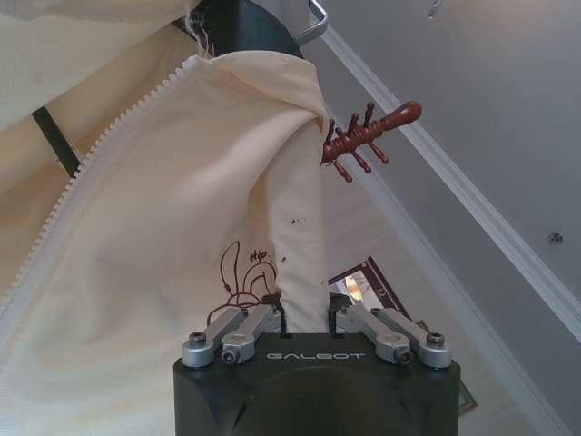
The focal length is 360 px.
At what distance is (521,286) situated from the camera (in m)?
2.481

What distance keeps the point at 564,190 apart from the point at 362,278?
1.839 meters

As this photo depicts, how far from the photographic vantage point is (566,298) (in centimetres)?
227.0

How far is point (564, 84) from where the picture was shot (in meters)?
1.706

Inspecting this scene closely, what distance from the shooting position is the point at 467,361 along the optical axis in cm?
305.3

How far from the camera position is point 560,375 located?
99.66 inches

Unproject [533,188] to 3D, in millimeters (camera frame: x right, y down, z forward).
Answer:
(1513, -196, 2161)

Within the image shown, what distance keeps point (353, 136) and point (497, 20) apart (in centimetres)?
118.5

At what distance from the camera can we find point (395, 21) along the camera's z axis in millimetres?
2654

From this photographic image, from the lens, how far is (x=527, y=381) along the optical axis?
114.16 inches

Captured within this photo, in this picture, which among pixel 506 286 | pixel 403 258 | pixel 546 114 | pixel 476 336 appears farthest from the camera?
pixel 403 258

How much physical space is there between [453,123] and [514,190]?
2.064ft

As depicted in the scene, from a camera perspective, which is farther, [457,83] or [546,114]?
[457,83]

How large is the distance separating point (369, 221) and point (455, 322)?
1262 millimetres

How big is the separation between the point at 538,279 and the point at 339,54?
101.91 inches

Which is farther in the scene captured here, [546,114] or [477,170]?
[477,170]

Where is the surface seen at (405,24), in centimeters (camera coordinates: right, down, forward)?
(86.6, -143.1, 257.0)

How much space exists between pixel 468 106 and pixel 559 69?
0.665 meters

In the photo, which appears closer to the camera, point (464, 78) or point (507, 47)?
point (507, 47)

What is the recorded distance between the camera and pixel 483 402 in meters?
2.910

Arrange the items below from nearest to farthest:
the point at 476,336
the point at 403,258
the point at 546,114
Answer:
the point at 546,114 < the point at 476,336 < the point at 403,258

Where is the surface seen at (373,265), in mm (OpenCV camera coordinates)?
(854, 443, 3488)

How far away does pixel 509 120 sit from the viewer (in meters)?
2.099
